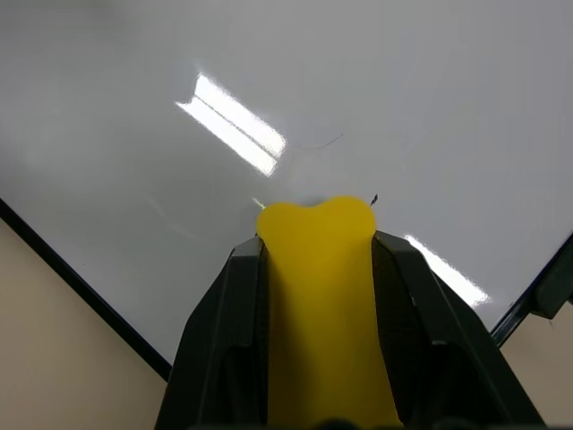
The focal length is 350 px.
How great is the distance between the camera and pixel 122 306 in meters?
0.108

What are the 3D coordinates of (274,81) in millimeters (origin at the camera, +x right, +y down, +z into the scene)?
(-3, -49, 129)

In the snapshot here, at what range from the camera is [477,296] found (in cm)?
11.2

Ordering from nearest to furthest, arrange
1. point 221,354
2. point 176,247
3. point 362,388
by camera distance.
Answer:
1. point 221,354
2. point 362,388
3. point 176,247

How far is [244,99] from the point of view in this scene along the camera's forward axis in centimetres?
12.9

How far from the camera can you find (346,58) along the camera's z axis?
130 mm

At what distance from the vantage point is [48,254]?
0.359 ft

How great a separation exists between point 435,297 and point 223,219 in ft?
0.247

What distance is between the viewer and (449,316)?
6.5 centimetres

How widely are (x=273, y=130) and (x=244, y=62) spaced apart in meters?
0.028

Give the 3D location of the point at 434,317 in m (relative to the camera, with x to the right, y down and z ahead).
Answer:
(0.028, 0.019, 0.064)

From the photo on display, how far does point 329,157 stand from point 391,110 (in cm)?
2.8

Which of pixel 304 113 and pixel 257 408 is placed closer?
pixel 257 408

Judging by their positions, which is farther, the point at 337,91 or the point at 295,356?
the point at 337,91

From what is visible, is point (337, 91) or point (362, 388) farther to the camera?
point (337, 91)

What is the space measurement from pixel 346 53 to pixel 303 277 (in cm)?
8.7

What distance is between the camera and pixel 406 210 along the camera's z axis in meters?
0.122

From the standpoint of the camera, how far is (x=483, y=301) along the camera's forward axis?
112mm

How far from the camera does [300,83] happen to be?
0.424 feet

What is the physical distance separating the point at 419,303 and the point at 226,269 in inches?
1.58

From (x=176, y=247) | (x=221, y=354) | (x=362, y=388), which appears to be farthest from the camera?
(x=176, y=247)

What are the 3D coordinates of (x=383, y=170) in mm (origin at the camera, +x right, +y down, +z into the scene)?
(36, -16, 125)

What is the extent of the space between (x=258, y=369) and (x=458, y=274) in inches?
3.12
